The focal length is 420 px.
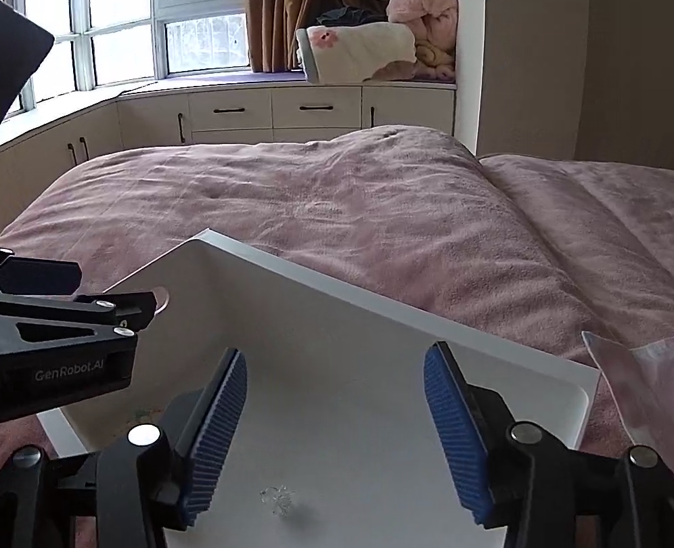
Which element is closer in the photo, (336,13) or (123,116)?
(336,13)

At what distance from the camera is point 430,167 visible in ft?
1.783

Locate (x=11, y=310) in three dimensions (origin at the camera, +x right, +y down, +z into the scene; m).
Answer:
(-0.100, 0.013, 0.100)

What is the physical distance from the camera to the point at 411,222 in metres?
0.434

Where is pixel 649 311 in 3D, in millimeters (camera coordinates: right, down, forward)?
(314, 44, 331)

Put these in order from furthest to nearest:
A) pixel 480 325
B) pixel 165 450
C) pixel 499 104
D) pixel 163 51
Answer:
pixel 163 51, pixel 499 104, pixel 480 325, pixel 165 450

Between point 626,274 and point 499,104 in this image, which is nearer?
point 626,274

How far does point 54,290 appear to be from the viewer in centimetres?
18.0

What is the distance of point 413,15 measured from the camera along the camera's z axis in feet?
4.540

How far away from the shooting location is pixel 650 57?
43.50 inches

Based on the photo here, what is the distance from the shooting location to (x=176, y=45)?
195.6 centimetres

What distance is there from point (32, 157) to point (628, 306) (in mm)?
1522

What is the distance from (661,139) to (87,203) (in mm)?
1931

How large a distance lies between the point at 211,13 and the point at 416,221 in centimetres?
206.1

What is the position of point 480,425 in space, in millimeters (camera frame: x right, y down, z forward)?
(30, 33, 82)

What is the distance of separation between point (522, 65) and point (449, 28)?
431mm

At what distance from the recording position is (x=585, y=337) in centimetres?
26.5

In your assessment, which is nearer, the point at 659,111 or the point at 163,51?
the point at 659,111

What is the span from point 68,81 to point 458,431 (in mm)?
2718

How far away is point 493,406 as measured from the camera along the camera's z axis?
0.088 m

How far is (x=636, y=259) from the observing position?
1.397 ft

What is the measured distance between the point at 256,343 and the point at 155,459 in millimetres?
256

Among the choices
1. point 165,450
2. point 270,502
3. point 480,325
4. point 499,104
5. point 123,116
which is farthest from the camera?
point 123,116
